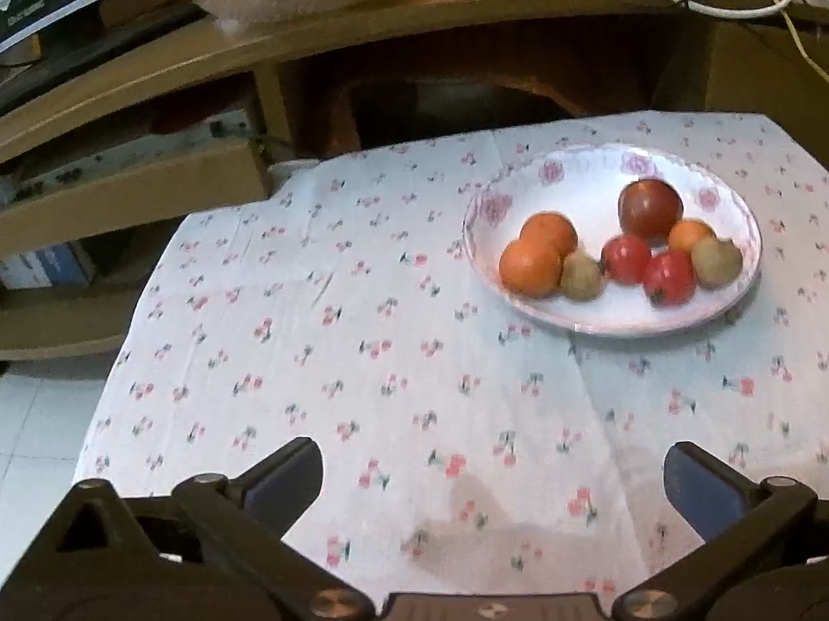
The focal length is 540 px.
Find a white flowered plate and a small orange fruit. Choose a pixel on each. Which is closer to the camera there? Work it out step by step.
White flowered plate: pixel (581, 184), depth ~ 37.4 cm
Small orange fruit: pixel (529, 265), depth ~ 28.9 cm
Depths: 28.9 < 37.4
Answer: small orange fruit
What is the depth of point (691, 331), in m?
0.292
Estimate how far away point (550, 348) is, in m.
0.294
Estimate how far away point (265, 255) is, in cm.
36.6
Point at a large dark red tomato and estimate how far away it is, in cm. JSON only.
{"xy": [649, 203], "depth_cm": 31.2}
